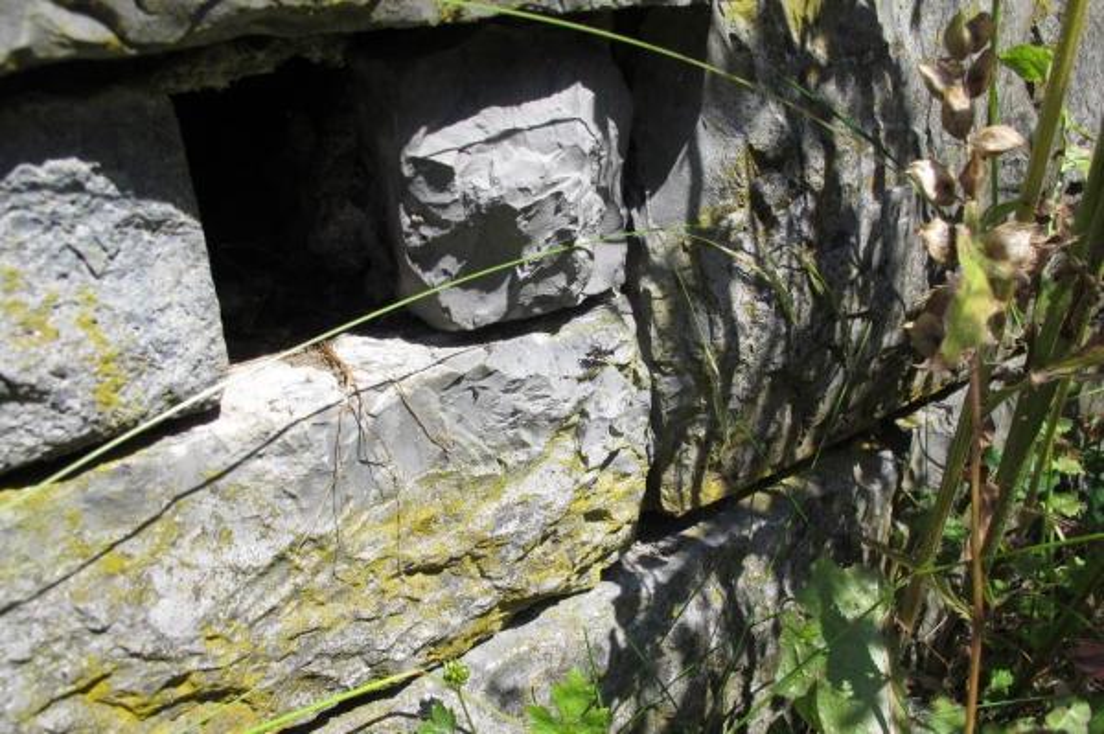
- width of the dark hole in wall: 8.2 cm
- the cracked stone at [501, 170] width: 10.8 cm
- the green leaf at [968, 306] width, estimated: 1.8 cm
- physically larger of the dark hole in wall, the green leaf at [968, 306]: The dark hole in wall
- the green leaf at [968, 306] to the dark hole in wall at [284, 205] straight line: 34.2 cm
